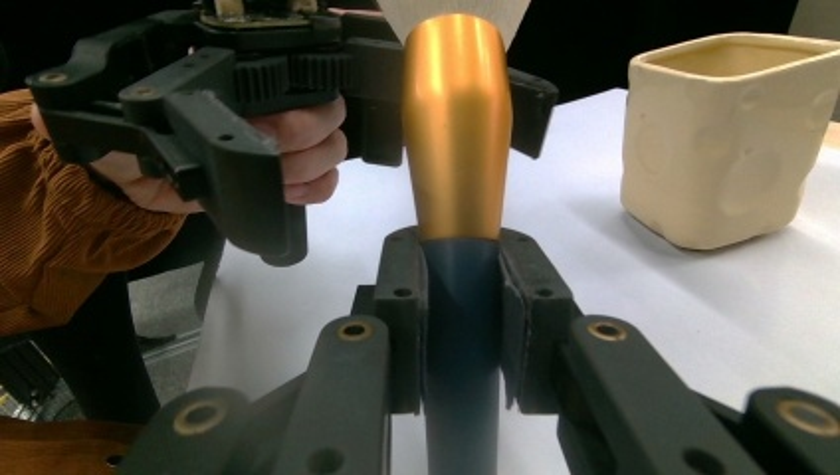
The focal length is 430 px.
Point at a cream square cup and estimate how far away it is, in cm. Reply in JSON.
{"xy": [734, 94], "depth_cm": 20.7}
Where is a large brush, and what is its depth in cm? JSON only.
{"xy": [468, 194], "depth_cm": 7.6}
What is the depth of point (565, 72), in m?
0.874
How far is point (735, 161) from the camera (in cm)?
22.6
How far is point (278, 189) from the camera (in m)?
0.076
